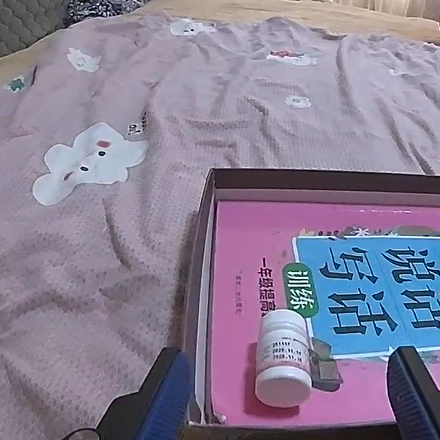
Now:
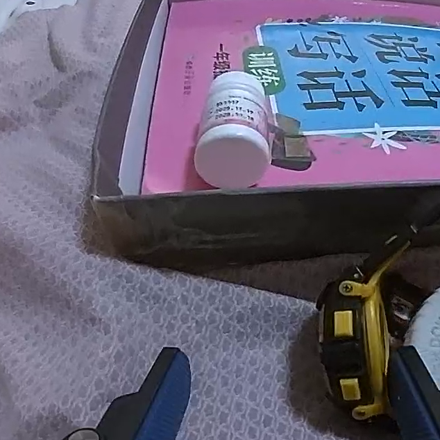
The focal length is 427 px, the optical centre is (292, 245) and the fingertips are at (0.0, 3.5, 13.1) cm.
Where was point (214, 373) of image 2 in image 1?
out of view
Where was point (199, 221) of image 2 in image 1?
out of view
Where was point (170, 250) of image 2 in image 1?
out of view
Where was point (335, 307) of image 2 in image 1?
out of view
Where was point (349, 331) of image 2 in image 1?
out of view
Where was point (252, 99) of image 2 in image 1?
[299, 339]
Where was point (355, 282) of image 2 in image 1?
out of view
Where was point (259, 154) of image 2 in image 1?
[304, 388]
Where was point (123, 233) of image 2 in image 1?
out of view
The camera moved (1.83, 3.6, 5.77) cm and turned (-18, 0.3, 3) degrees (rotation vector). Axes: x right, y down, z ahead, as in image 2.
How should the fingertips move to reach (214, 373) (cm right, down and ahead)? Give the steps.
In image 1: out of view, so can't triangulate
Estimated depth ≈ 12.5 cm
Right of the camera ≈ -2.4 cm
Down from the camera ≈ 3.9 cm
From the fingertips = (right, down, depth) − fingertips = (-2.4, 3.9, 12.5) − (0.0, 3.5, 13.1) = (-2.4, 0.4, -0.6) cm
Would the fingertips close on that exact spot? maybe
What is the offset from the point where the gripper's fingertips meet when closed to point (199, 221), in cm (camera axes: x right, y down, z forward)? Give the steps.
In image 1: out of view, so can't triangulate
Estimated depth ≈ 12.9 cm
Right of the camera = (x − centre x) × depth / focal length = (199 − 292) × 12.9 / 427 = -2.8 cm
Down from the camera = (y − centre y) × depth / focal length = (221 − 245) × 12.9 / 427 = -0.7 cm
From the fingertips = (right, down, depth) − fingertips = (-2.8, -0.7, 12.9) − (0.0, 3.5, 13.1) = (-2.8, -4.2, -0.2) cm
Would the fingertips close on that exact spot? no
